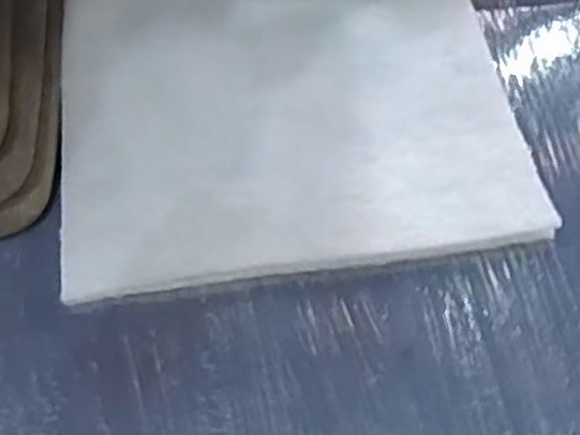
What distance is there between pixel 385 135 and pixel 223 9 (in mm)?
301

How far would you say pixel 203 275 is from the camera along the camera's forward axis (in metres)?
0.857

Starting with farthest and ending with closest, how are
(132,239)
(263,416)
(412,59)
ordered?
(412,59) → (132,239) → (263,416)

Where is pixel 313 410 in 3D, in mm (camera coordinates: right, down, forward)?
(25, 206, 795)

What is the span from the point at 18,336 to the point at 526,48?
0.744 m

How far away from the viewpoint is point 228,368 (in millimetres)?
808

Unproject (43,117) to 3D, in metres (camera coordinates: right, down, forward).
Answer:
(-0.292, -0.118, 0.897)

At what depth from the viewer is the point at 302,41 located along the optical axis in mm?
1014

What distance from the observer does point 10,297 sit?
0.854m

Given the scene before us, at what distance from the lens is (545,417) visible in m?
0.772

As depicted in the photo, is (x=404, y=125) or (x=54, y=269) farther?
(x=404, y=125)

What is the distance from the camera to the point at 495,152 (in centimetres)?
89.9

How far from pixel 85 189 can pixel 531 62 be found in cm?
60.1

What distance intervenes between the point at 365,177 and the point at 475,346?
0.777ft

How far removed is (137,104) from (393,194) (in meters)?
0.342

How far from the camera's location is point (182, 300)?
84.6 cm

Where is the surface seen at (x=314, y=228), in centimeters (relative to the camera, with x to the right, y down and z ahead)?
(2.9, 1.4, 88.2)

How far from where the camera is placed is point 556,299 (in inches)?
32.72

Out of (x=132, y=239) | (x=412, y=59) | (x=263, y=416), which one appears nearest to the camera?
(x=263, y=416)

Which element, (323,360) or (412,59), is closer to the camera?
(323,360)

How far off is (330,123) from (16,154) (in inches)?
14.68

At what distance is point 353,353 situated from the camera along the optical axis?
82.3 cm

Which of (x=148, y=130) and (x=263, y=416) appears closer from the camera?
(x=263, y=416)
